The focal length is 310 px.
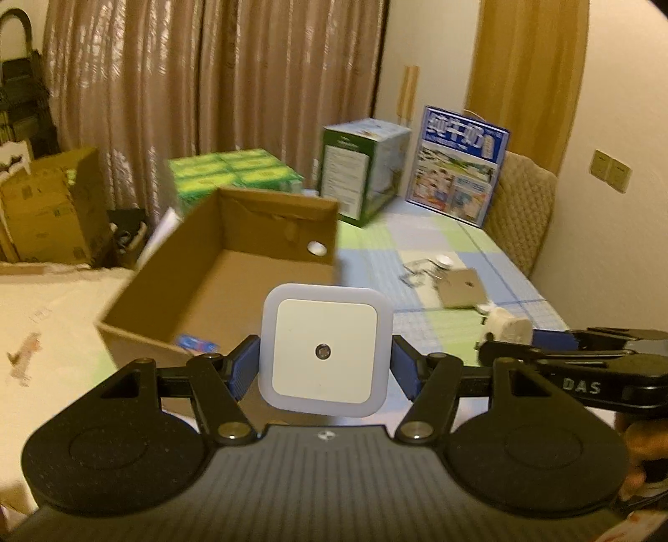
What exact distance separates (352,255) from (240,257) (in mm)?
211

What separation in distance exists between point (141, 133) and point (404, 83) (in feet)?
4.335

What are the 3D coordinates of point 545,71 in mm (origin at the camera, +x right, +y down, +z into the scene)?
(704, -625, 667)

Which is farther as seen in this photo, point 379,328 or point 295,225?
point 295,225

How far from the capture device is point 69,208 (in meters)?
0.800

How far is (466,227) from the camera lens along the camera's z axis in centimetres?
77.0

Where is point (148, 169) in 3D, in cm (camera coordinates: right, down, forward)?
(-97.6, -52.2, 145.4)

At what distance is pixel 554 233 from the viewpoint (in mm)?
954

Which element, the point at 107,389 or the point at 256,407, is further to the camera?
the point at 256,407

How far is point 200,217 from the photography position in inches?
17.49

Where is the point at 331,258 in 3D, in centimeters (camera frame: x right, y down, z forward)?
(0.8, -1.1, 55.4)

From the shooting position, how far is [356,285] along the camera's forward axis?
52.9cm

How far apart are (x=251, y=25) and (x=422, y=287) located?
1.430 metres

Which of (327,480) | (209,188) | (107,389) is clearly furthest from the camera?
(209,188)

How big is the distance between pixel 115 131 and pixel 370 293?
5.756ft

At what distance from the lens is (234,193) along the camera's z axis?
0.494 meters

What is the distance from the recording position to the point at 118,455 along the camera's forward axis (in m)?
0.044

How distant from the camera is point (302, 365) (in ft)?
0.453

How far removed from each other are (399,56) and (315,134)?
588 millimetres

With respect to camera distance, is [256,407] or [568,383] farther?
[256,407]

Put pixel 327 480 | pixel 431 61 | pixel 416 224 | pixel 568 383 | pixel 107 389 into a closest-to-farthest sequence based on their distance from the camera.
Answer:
pixel 327 480
pixel 107 389
pixel 568 383
pixel 416 224
pixel 431 61

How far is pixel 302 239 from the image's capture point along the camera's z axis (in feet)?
1.750

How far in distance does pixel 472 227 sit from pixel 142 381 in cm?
84.0
